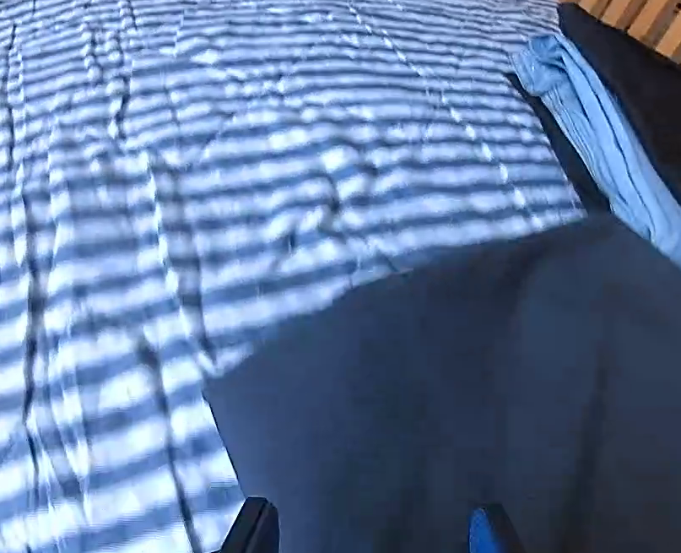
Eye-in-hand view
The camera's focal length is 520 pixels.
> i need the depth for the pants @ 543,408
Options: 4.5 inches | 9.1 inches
9.1 inches
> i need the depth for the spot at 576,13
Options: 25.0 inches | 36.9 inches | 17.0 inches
17.0 inches
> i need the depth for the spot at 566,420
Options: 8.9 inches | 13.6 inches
8.9 inches
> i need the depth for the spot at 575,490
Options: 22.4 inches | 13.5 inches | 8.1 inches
8.1 inches
